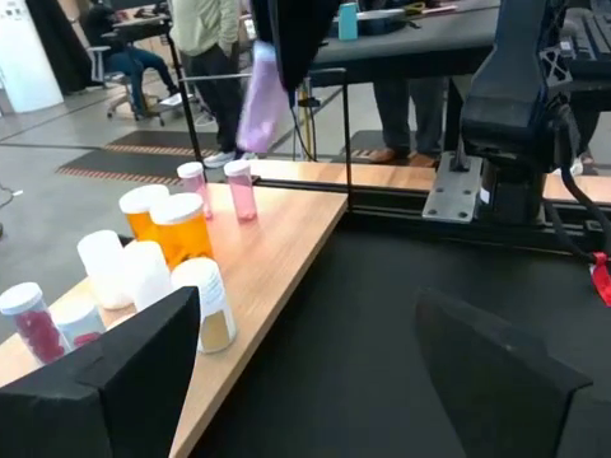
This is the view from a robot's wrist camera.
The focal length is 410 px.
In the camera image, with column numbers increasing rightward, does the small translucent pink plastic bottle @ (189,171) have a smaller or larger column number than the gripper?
Smaller.
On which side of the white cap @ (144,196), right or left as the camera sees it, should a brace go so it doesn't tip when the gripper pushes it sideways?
Left.
